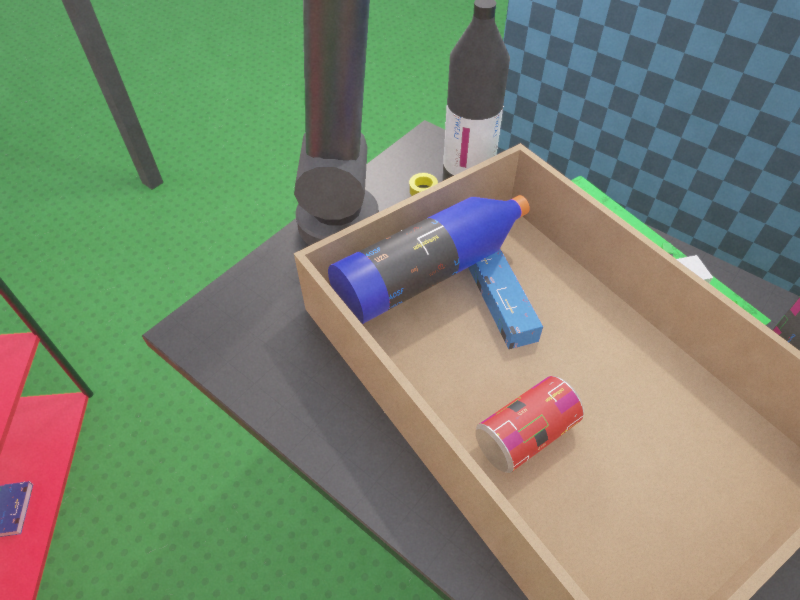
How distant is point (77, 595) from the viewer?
1.33 meters

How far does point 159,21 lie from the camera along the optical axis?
115.54 inches

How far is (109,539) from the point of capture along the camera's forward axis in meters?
1.41

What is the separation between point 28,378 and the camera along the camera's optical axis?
1683 millimetres

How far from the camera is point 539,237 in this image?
97.5cm

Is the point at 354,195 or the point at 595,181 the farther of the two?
the point at 595,181

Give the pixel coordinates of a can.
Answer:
[529, 423]

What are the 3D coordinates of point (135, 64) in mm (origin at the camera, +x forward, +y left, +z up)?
(2694, 1178, 1049)

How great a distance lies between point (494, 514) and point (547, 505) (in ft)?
0.41

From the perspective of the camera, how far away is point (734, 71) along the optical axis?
3.401 ft

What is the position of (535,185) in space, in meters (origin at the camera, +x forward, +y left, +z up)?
(0.939, -0.210, 0.178)

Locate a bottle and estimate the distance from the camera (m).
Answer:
(423, 255), 0.790 m

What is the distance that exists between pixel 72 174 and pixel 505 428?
6.944ft

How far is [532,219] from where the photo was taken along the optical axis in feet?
3.23

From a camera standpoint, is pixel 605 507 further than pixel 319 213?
No

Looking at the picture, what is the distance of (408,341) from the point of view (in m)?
0.85

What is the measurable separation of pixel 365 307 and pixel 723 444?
1.561ft

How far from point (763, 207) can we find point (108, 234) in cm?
188.9

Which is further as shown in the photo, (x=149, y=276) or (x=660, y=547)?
(x=149, y=276)
